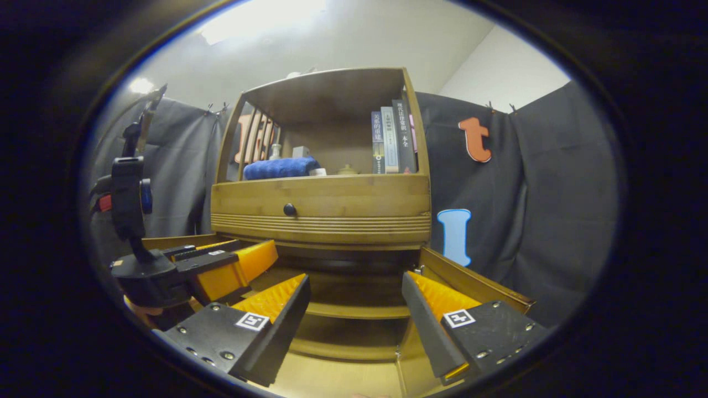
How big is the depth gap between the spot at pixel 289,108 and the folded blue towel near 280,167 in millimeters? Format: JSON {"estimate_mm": 226}
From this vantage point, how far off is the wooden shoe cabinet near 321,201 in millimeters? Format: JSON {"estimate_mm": 318}
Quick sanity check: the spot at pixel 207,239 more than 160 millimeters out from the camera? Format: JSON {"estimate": true}
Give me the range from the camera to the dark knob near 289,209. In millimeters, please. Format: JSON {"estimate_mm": 306}
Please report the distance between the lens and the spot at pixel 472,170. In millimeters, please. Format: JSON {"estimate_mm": 677}
